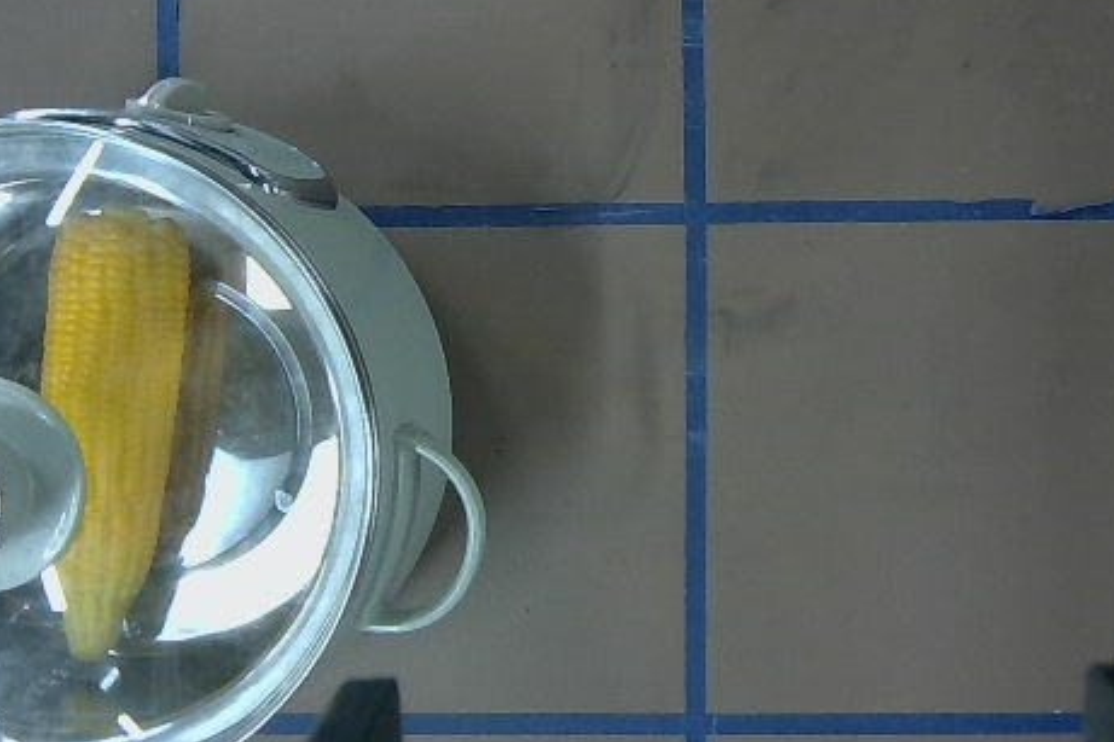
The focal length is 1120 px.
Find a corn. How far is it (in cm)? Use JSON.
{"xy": [117, 322], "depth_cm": 41.4}
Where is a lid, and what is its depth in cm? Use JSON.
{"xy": [126, 443], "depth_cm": 40.9}
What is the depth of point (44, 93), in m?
0.517
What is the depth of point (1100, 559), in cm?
51.4
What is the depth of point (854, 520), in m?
0.516
